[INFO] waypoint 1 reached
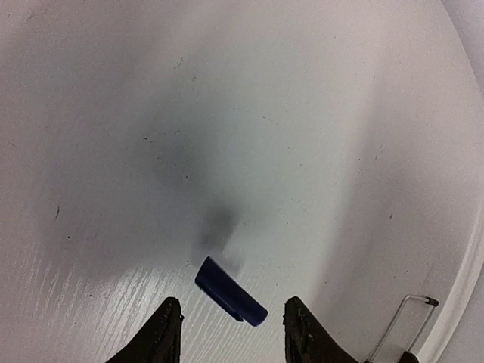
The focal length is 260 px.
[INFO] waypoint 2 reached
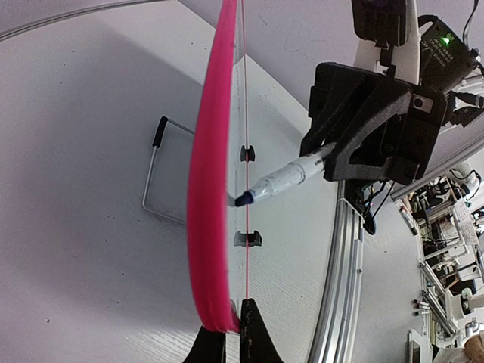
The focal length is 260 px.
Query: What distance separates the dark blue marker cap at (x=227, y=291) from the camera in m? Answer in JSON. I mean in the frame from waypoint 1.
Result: {"result_m": 0.11}
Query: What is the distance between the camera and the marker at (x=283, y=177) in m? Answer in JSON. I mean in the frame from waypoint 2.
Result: {"result_m": 0.10}
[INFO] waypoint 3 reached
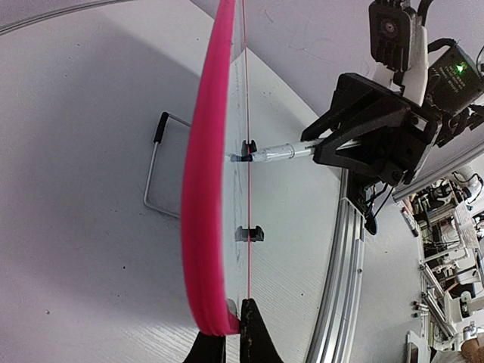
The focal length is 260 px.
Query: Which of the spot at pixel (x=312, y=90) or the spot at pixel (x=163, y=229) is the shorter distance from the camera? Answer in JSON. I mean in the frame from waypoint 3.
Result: {"result": "spot at pixel (x=163, y=229)"}
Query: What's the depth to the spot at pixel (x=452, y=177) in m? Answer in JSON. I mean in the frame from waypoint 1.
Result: {"result_m": 0.28}
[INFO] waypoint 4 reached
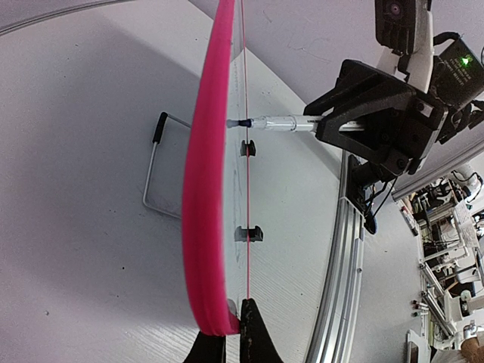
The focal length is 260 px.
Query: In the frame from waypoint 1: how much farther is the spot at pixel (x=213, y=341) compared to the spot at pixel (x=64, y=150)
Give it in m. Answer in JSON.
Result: {"result_m": 0.04}
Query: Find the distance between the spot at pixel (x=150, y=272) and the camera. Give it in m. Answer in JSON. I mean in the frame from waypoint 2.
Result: {"result_m": 0.27}
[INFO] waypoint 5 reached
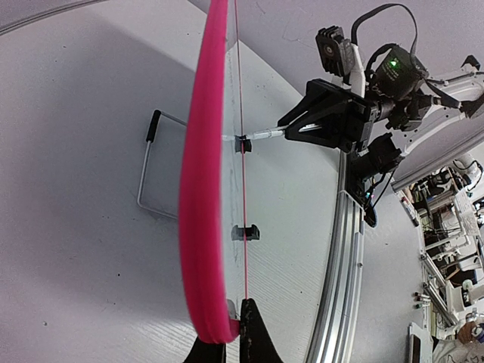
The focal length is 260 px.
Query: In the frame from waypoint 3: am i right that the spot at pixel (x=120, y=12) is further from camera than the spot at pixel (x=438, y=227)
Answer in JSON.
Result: {"result": false}
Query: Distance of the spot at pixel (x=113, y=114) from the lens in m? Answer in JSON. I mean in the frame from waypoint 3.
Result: {"result_m": 0.33}
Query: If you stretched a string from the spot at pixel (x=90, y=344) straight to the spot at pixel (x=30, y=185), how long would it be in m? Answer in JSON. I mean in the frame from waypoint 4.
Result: {"result_m": 0.18}
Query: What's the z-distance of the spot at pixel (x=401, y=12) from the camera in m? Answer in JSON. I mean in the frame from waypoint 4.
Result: {"result_m": 0.13}
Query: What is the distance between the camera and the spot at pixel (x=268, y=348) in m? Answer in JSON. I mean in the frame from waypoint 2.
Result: {"result_m": 0.06}
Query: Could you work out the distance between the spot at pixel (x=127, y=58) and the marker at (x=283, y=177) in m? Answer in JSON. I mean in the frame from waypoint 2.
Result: {"result_m": 0.44}
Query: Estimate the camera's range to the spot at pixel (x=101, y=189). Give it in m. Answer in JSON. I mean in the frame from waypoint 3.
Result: {"result_m": 0.27}
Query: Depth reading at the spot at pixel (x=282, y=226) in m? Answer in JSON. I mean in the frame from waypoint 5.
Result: {"result_m": 0.42}
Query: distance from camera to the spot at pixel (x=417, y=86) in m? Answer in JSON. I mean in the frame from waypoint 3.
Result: {"result_m": 0.17}
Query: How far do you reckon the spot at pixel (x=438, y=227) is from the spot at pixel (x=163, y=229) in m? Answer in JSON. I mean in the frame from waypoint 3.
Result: {"result_m": 4.27}
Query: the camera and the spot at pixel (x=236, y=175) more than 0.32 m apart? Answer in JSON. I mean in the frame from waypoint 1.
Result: {"result": false}
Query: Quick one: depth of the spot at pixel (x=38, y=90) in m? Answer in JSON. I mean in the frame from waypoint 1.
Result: {"result_m": 0.09}
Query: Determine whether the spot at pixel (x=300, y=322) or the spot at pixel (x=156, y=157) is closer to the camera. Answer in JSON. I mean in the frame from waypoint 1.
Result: {"result": "spot at pixel (x=300, y=322)"}
